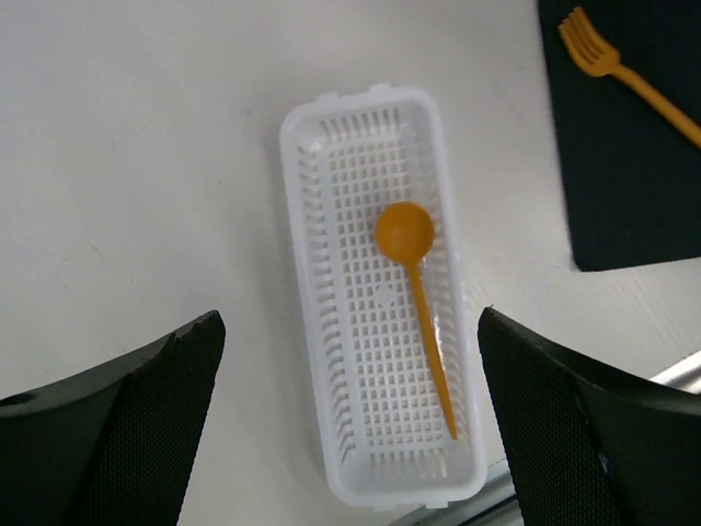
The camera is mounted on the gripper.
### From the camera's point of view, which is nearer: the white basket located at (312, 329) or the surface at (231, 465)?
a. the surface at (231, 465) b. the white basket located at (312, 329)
b.

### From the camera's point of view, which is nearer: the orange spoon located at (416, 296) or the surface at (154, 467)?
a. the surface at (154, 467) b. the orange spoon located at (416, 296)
a.

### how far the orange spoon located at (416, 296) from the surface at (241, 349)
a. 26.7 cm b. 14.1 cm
b.

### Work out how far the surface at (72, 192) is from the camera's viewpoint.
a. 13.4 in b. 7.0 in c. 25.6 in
a.

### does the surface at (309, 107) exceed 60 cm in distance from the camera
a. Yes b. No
b.

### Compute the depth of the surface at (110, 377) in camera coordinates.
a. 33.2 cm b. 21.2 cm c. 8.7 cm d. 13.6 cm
c.

